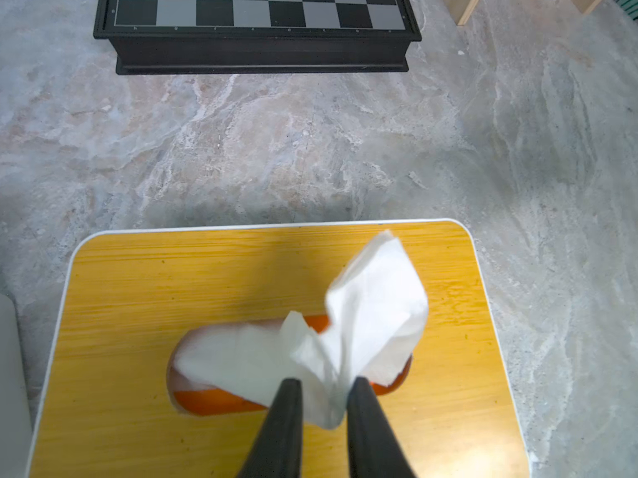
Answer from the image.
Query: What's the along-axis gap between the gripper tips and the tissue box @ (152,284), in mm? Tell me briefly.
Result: 47mm or so.
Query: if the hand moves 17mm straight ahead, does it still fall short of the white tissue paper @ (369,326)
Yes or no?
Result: No.
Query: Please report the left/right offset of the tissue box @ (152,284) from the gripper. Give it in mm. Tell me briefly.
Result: Close to 82mm left.
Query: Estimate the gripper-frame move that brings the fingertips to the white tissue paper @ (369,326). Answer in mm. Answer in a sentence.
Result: Shift 15mm right, 21mm up and 7mm forward.
